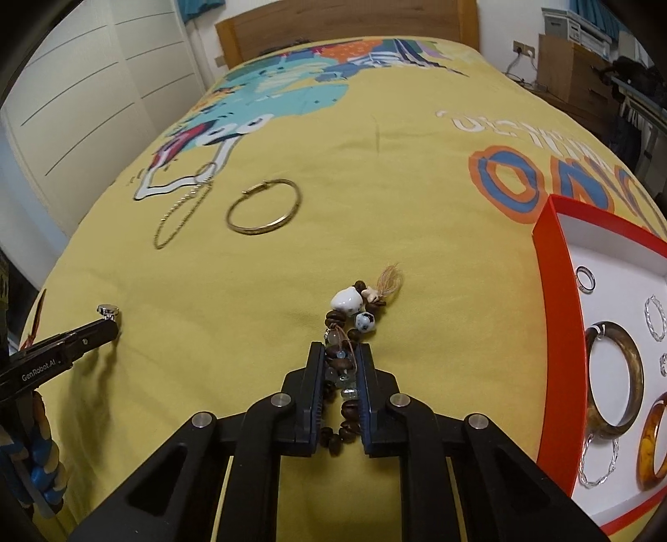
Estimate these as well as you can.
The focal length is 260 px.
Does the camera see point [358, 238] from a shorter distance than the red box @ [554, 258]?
no
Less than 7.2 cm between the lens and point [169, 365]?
no
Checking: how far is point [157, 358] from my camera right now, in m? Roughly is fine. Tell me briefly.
Looking through the camera, point [157, 358] is about 0.14 m away.
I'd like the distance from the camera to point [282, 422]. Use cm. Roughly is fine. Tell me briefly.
Measured from the camera, point [282, 422] is 7 cm away.
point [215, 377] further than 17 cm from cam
no
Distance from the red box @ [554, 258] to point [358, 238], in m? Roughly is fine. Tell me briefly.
The straight-line distance between point [358, 238] and the red box @ [554, 258] is 0.13 m.
